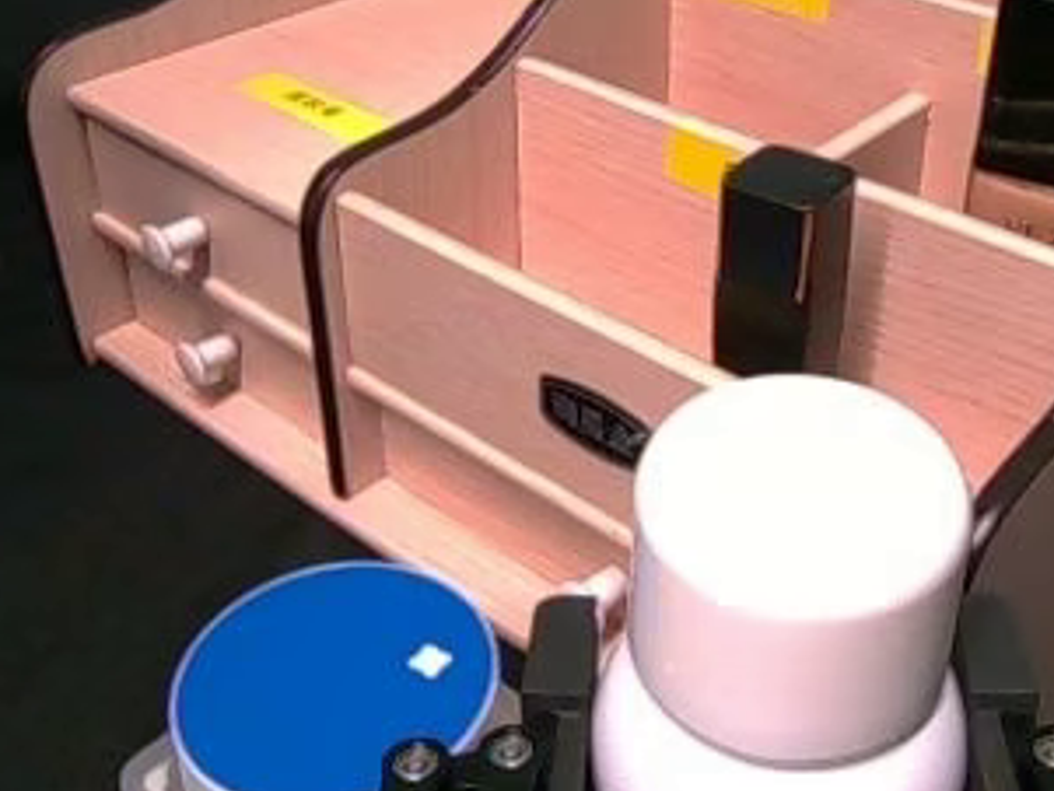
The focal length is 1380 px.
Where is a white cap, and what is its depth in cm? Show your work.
Pixel: (800, 502)
Opposite edges: (789, 762), (810, 377)
Size in the image = √((810 − 789)² + (762 − 377)²) = 386 px
Real size ≈ 3.8 cm
Depth = focal length × real size / size in the image = 1380 × 3.8 / 386 = 13.6 cm
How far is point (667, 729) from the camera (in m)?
0.138
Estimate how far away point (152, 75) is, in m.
0.371
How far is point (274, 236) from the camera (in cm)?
32.4
